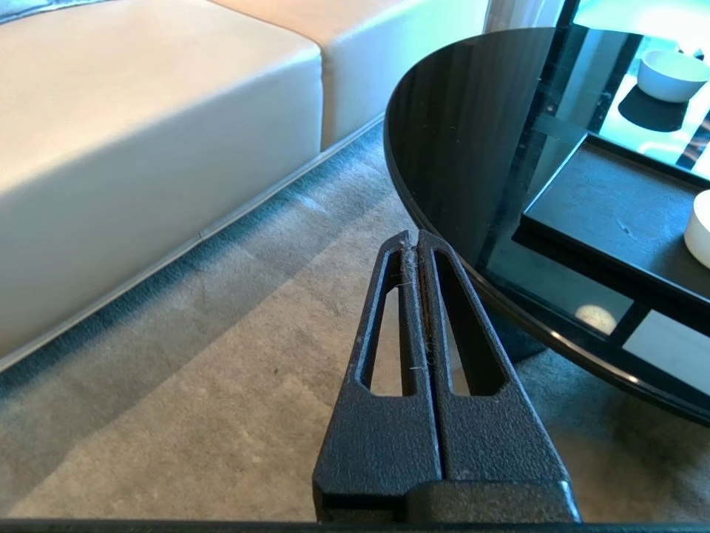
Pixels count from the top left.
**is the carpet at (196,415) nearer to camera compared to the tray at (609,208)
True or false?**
false

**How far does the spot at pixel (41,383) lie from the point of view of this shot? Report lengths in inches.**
Depth: 35.2 in.

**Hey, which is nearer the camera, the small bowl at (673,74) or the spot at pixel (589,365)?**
The spot at pixel (589,365) is closer to the camera.

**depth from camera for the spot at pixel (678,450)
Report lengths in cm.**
Estimated at 83.9 cm.

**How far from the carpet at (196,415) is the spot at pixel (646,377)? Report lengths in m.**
Somewhere around 0.714 m.

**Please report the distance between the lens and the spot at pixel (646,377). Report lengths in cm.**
Somewhere near 42.2 cm.

